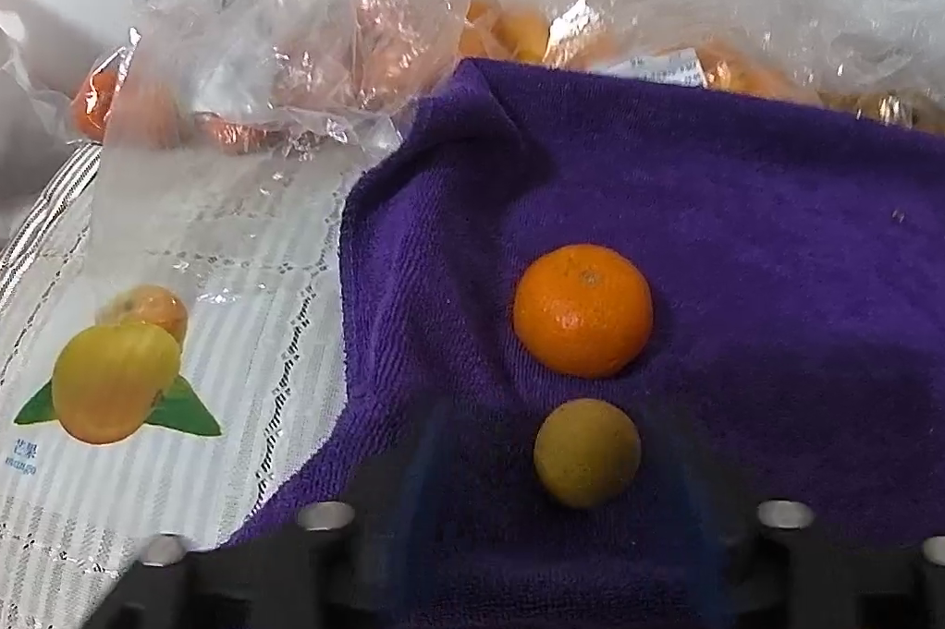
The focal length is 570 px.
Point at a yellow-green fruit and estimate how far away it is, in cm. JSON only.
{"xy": [587, 451], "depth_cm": 12.5}
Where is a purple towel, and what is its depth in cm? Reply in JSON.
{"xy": [795, 287], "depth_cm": 20.4}
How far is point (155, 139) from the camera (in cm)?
22.3
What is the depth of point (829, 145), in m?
0.250
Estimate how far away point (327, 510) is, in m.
0.075
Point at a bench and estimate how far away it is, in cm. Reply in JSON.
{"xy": [129, 260], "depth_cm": 18.0}
